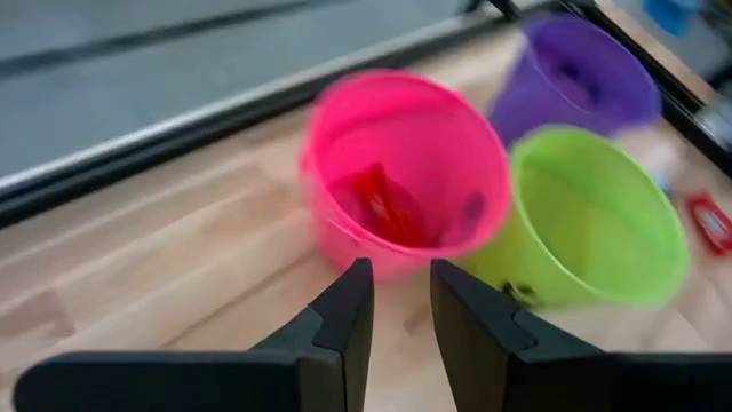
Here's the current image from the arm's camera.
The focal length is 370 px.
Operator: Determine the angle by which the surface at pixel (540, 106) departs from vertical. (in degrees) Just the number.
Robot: 6
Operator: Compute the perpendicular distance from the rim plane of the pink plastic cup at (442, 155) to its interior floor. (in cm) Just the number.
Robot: 10.9
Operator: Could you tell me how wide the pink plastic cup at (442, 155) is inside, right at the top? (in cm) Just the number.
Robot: 13.9
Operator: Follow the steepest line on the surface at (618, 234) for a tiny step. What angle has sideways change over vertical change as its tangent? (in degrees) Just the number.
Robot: 8
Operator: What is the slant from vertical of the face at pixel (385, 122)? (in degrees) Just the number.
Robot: 14
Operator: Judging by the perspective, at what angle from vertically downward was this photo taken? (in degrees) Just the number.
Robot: 30
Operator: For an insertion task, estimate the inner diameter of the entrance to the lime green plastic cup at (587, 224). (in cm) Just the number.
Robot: 13.9
